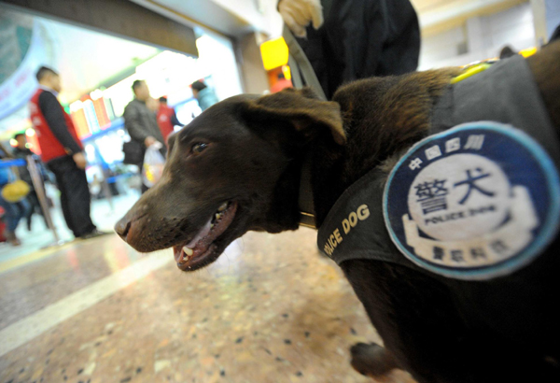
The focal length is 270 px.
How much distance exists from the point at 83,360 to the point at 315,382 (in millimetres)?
1053

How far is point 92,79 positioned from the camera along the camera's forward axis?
8.73 meters

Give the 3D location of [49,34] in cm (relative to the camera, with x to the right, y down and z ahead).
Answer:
(-453, -309, 526)

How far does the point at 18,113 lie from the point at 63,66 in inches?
64.9

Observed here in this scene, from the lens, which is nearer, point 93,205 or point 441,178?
point 441,178

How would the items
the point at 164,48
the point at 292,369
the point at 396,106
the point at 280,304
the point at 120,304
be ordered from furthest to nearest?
the point at 164,48 → the point at 120,304 → the point at 280,304 → the point at 292,369 → the point at 396,106

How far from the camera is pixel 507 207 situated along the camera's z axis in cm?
40

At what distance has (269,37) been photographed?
22.2ft

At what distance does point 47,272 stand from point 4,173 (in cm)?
262

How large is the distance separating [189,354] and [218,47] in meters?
6.96

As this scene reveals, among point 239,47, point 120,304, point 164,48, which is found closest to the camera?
point 120,304

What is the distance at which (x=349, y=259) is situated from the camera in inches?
24.9

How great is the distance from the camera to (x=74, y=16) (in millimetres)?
3727

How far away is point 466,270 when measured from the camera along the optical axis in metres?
0.43

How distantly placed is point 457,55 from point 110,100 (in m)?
15.5

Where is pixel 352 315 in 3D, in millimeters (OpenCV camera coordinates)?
(308, 527, 1142)

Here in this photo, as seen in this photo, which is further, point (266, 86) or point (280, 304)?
point (266, 86)

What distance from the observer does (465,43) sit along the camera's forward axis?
12.9 meters

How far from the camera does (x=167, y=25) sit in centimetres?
499

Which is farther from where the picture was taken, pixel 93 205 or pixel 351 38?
pixel 93 205

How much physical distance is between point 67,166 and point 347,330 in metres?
4.12

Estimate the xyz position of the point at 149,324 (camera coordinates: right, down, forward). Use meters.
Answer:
(-0.66, 0.68, 1.36)

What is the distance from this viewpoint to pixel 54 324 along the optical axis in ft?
5.09
